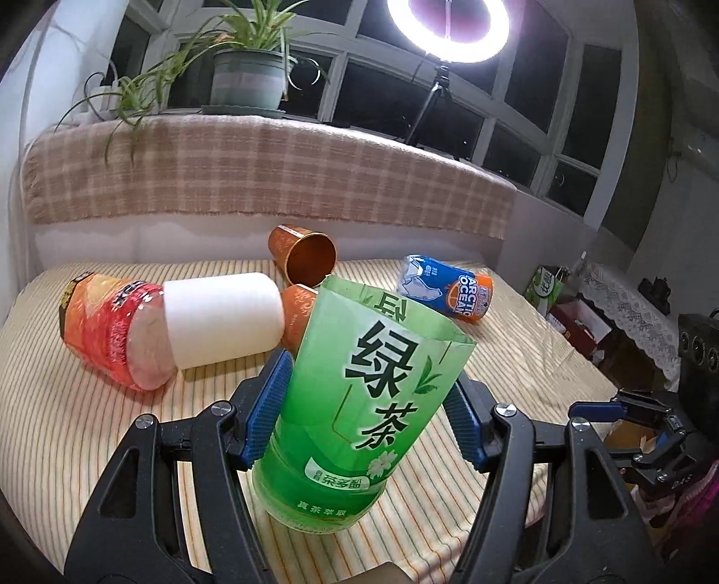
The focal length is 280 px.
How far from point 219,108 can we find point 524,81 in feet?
5.67

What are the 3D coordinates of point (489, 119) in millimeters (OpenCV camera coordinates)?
(707, -910, 1203)

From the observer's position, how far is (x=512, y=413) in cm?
7.0

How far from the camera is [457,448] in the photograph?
0.20m

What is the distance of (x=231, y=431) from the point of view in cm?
6.8

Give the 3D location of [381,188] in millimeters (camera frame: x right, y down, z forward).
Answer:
(32, -147, 405)

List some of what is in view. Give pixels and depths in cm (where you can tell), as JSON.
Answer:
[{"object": "white cup", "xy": [220, 319], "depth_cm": 18.5}, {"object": "green cut-bottle cup", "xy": [369, 400], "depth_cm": 7.5}, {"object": "red-labelled cup", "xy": [108, 328]}]

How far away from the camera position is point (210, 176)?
0.30m

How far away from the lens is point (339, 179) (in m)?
0.37

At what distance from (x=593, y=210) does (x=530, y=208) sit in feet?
4.52

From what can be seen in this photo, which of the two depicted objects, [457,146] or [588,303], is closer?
[588,303]

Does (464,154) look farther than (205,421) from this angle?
Yes

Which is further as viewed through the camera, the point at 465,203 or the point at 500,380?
the point at 465,203

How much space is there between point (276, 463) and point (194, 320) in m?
0.13

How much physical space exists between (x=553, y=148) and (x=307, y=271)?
2.08 meters

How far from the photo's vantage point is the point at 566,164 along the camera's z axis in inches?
56.74

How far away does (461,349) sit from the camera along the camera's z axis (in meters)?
0.08

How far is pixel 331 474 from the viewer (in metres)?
0.08
